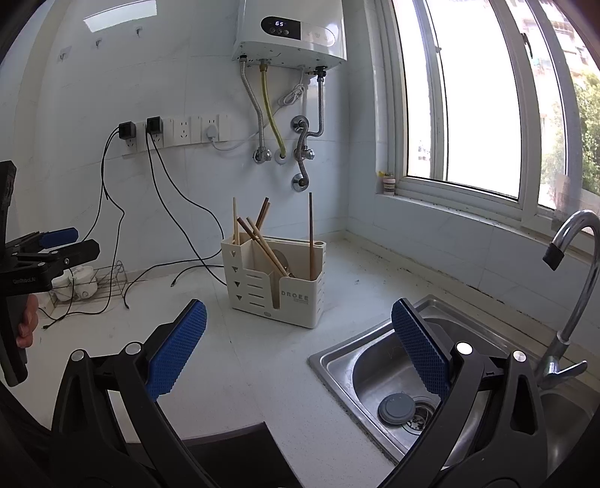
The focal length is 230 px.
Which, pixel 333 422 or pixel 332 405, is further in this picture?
pixel 332 405

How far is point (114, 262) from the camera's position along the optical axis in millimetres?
565

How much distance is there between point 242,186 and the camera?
2.311 feet

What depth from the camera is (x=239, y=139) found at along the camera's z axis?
64.9 centimetres

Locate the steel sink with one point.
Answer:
(375, 360)

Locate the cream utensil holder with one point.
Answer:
(275,289)

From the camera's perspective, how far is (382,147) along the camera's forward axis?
0.73 m

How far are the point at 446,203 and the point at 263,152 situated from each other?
1.885 feet

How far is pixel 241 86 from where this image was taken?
0.59 m

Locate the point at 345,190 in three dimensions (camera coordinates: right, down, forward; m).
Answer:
(0.186, -0.185, 0.888)

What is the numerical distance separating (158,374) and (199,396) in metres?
0.31

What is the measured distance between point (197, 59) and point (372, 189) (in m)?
0.74

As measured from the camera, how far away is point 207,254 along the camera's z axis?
717mm

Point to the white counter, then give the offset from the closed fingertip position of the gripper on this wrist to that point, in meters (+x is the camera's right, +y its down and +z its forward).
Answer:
(262,375), offset (-0.061, 0.195, 0.203)

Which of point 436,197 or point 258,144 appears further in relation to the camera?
point 258,144

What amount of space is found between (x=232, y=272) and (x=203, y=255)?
0.966 ft

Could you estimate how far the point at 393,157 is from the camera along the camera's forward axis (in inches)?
28.89

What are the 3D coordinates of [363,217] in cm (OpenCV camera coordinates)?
(24.5, -7.6, 84.4)

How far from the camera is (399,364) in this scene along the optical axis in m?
0.40
